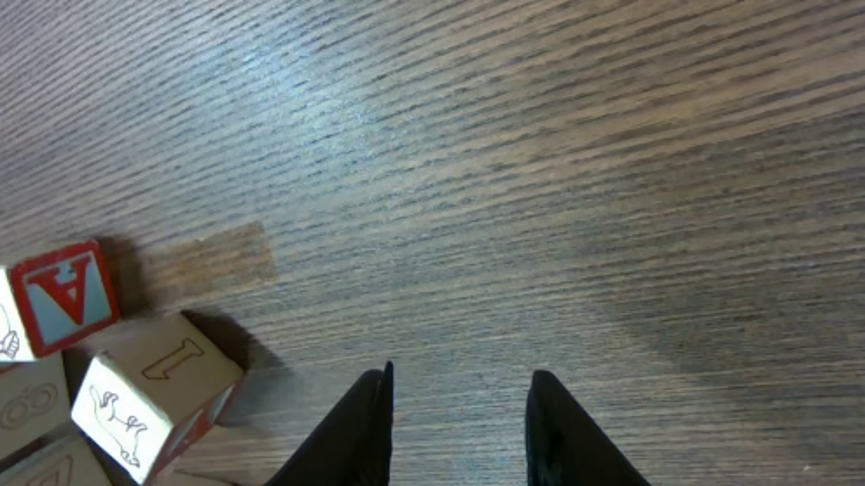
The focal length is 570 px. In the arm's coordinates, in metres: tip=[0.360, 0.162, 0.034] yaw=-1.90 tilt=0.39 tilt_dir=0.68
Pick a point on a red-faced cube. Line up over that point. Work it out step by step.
Red-faced cube: pixel (32, 305)
Where the gripper would land: (521, 294)
Error right in the image ~ -0.139 m
Error up in the image ~ -0.014 m
Image right, in the arm's axes = (cos(yaw), sin(yaw)) = (cos(-1.90), sin(-1.90)) = (-0.323, -0.946)
Image up, in the arm's axes = (-sin(yaw), cos(yaw)) = (0.946, -0.323)
Move = error right * image right + error up * image up = -0.139 * (-0.323, -0.946) + (-0.014) * (0.946, -0.323) = (0.032, 0.136) m
New position = tip + move = (0.360, 0.162) + (0.032, 0.136) = (0.392, 0.298) m
Distance to move = sqrt(0.032**2 + 0.136**2) = 0.140 m
Lined up before the move (within 0.02 m)? 0.140 >= 0.02, so no
